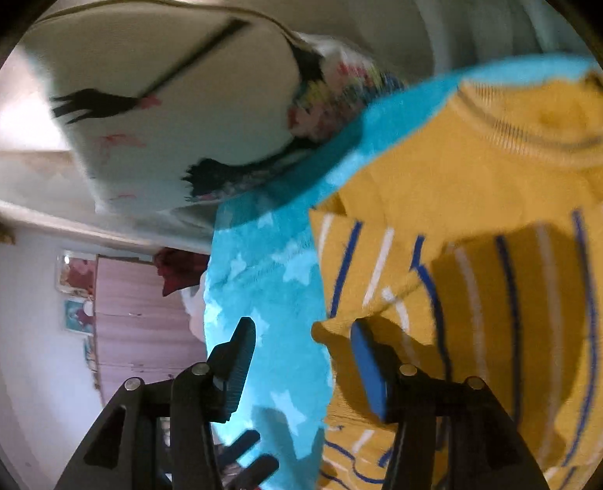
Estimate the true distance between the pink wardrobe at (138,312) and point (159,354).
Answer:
33.0 centimetres
